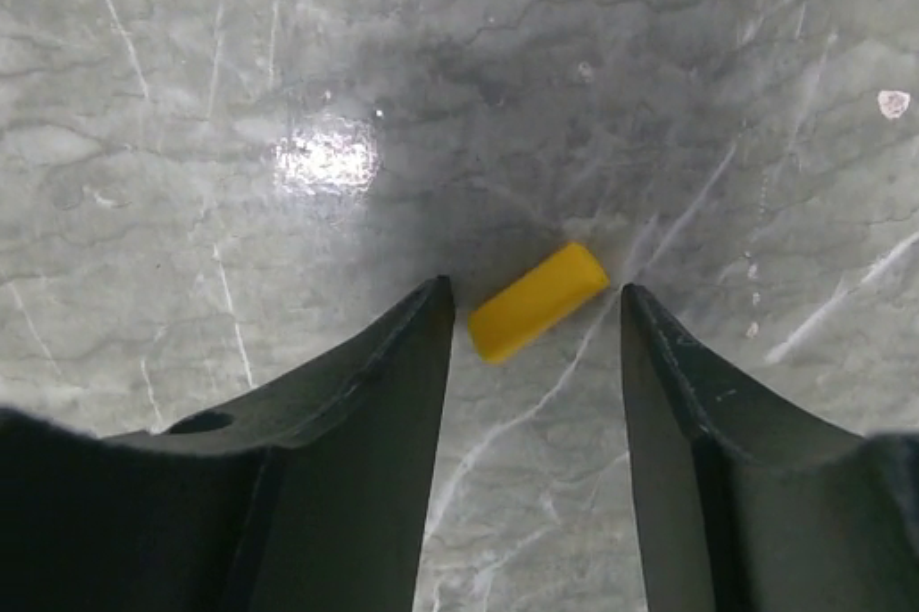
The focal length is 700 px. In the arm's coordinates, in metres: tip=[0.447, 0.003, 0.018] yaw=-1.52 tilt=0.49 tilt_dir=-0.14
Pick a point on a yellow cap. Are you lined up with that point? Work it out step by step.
Yellow cap: pixel (564, 281)
Going straight down, the gripper lands at: (537, 298)
Offset right in the image ≈ 0.006 m
Offset up in the image ≈ 0.005 m
Image right, in the arm's axes = (cos(yaw), sin(yaw)) = (cos(-1.52), sin(-1.52)) = (0.051, -0.999)
Image up, in the arm's axes = (-sin(yaw), cos(yaw)) = (0.999, 0.051)
Move = offset right * image right + offset up * image up = 0.006 * (0.051, -0.999) + 0.005 * (0.999, 0.051) = (0.005, -0.006) m
Target = tip + move = (0.447, 0.003) + (0.005, -0.006) = (0.452, -0.003) m
Length of the move = sqrt(0.005^2 + (-0.006)^2) = 0.008 m
Lined up (within 0.02 m)? 0.008 < 0.02, so yes
